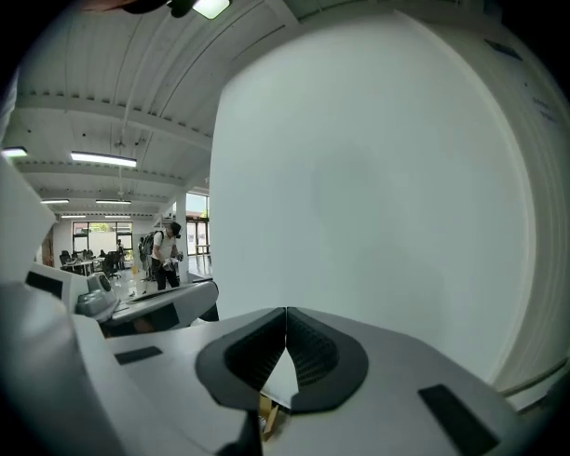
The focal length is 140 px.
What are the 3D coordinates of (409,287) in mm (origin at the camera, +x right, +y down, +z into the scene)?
(343, 159, 289)

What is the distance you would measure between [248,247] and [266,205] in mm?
209

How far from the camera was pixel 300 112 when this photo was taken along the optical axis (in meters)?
0.496

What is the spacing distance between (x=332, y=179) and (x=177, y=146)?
3188 millimetres

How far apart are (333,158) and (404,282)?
1.419ft

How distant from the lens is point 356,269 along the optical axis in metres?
0.377

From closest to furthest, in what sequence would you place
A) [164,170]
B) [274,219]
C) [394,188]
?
1. [394,188]
2. [274,219]
3. [164,170]

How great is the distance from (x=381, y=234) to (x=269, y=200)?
417 mm

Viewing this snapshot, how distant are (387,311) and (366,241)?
0.725 ft

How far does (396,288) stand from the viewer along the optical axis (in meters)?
0.309

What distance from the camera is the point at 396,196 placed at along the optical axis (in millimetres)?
323

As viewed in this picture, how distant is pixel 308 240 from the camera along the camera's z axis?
46.5cm

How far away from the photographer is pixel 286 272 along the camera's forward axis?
508 mm

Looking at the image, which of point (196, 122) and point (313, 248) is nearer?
point (313, 248)

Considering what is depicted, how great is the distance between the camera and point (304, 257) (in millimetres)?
472

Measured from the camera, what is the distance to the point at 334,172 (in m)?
0.423

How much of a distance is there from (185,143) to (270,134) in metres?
2.692

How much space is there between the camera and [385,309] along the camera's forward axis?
0.319 meters

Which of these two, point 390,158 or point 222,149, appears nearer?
point 390,158

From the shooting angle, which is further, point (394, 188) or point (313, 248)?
point (313, 248)

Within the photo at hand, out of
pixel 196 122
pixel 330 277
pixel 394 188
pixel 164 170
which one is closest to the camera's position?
pixel 394 188

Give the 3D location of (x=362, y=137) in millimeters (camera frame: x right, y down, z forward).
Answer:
(244, -292, 371)

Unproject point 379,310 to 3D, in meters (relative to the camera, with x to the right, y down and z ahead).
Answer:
(0.279, 0.241, 0.327)
